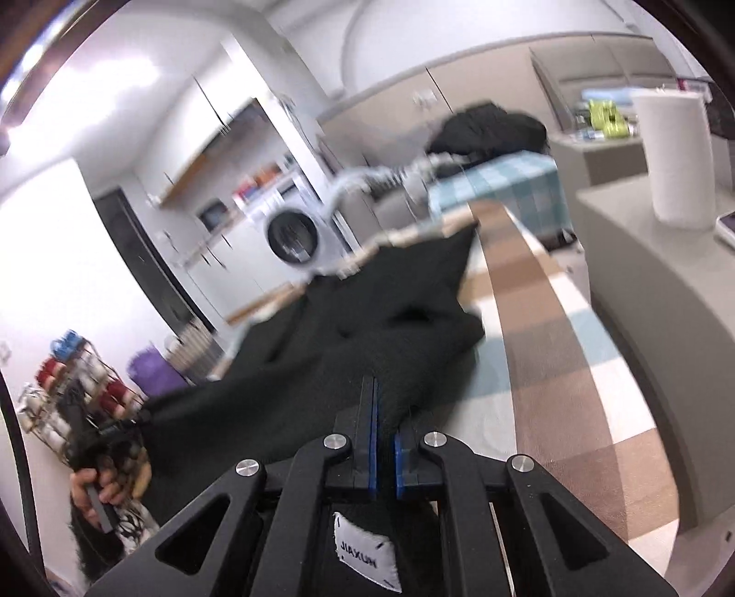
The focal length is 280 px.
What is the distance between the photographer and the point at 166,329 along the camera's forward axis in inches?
69.29

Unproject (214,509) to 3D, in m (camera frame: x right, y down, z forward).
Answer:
(-0.043, 0.051, 0.050)

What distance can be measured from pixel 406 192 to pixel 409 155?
2.632 feet

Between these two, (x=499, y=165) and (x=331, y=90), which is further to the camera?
(x=331, y=90)

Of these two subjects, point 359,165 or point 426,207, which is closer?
point 426,207

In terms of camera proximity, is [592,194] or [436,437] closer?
[436,437]

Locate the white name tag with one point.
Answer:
(365, 558)

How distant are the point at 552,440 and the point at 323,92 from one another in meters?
2.99

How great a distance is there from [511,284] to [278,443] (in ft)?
0.96

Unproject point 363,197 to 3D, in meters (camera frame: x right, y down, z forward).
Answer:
(-0.096, -0.777, 1.740)

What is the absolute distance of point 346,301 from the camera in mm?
455

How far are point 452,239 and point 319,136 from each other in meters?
2.16

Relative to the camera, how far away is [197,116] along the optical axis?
1.88 meters

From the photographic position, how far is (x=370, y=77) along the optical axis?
187.3 centimetres

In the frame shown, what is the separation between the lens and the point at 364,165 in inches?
87.02

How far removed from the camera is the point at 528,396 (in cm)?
18.0

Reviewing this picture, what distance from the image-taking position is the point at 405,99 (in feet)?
6.16

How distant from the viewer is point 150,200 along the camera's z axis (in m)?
2.41
